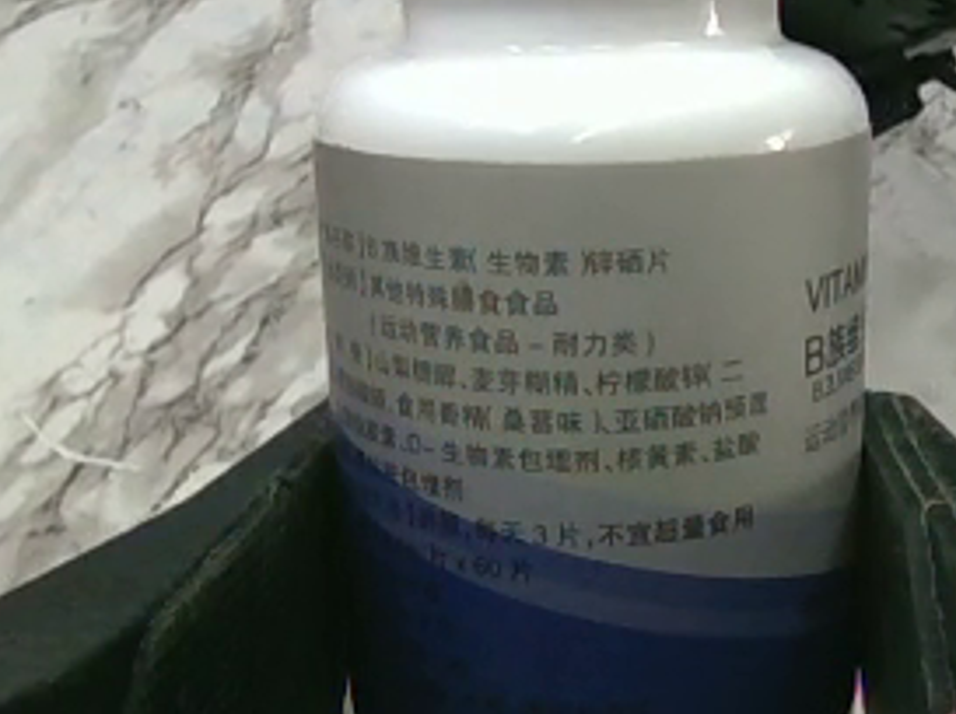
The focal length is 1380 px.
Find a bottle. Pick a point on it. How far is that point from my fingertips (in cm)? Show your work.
Where the fingertips would meet: pixel (611, 427), depth ≈ 14.9 cm
Bottle: pixel (590, 201), depth ≈ 10.2 cm
Ahead = object depth - fingertip depth = 10.2 - 14.9 = -4.7 cm
Right of the fingertips ≈ 0.1 cm
Down from the fingertips ≈ -2.3 cm
Distance = sqrt(ahead^2 + right^2 + down^2) = sqrt((-4.7)^2 + 0.1^2 + (-2.3)^2) = 5.2 cm
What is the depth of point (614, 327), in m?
0.104
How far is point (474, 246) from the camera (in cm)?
10.4
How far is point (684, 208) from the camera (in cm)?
10.4
